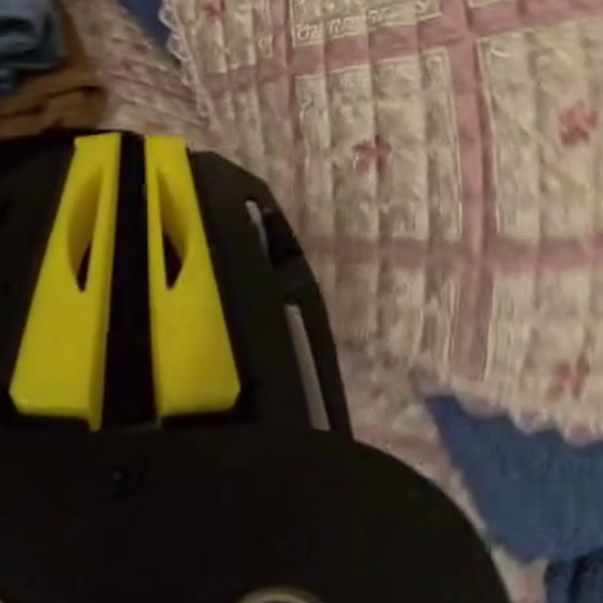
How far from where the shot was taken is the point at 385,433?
441mm

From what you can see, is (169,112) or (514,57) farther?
(169,112)

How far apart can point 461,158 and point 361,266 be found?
12.3 cm

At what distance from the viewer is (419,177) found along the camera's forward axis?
338 millimetres

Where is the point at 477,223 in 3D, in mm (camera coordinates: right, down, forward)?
(135, -49, 323)

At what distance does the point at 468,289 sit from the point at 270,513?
0.311 meters

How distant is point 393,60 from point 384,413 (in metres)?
0.325

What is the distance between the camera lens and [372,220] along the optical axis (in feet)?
1.215

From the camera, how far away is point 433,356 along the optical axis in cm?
36.6

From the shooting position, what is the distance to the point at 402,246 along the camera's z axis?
36.1 centimetres

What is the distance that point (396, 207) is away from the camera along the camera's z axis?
0.355 metres

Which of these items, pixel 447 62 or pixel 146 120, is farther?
pixel 146 120

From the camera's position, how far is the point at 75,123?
0.409 meters

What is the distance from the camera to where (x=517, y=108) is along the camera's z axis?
0.957 feet

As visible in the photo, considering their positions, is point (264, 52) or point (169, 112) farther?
point (169, 112)

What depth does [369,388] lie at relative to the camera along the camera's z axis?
17.89 inches

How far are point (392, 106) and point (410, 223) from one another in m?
0.095

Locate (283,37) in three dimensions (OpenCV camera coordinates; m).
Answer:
(-0.005, -0.248, 0.366)

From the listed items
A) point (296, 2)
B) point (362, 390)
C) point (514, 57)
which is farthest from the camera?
point (362, 390)

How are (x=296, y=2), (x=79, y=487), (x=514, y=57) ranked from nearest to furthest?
(x=79, y=487)
(x=514, y=57)
(x=296, y=2)

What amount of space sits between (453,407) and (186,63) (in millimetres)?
461

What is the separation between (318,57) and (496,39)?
158 millimetres

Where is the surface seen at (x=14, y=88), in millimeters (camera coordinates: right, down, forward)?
(-326, -233, 374)
